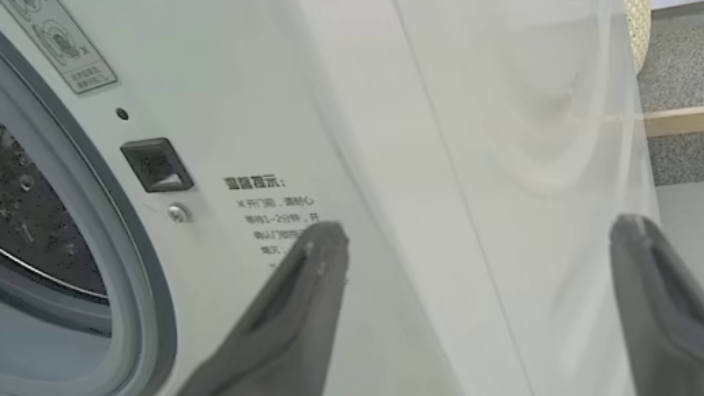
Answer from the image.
Is the spot at pixel (563, 46) nearer to the point the photo was taken from than the spot at pixel (140, 106)?
nope
What's the camera depth reading for the spot at pixel (248, 149)? A rough figure will do.
about 0.22 m
how far past the spot at pixel (467, 90) is the spot at pixel (609, 181), depth-wise
A rough figure will do.
about 0.21 m
Say whether the spot at pixel (657, 373) is located less than 0.038 m from the camera that shot this.
nope
Any idea how far the spot at pixel (248, 149) is from the spot at pixel (609, 181)? A rough figure will do.
about 0.34 m
